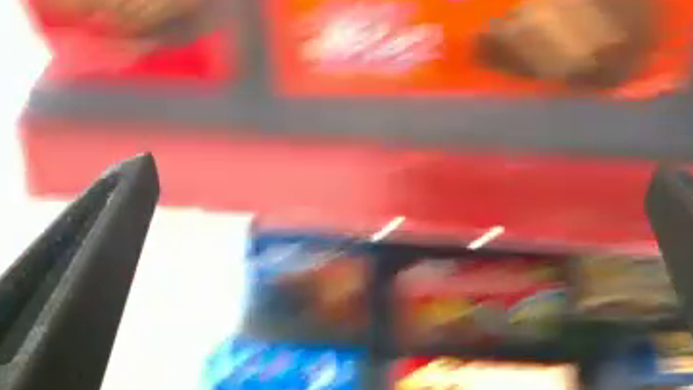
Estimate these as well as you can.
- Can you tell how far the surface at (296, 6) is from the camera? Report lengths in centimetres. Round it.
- 23 cm
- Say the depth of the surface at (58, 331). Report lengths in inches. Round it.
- 3 in
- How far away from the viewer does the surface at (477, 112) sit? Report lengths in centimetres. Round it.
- 24 cm
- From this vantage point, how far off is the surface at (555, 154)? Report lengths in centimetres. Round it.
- 22 cm
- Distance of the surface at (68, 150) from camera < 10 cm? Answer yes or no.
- no
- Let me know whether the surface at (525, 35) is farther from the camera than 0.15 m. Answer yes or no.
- yes
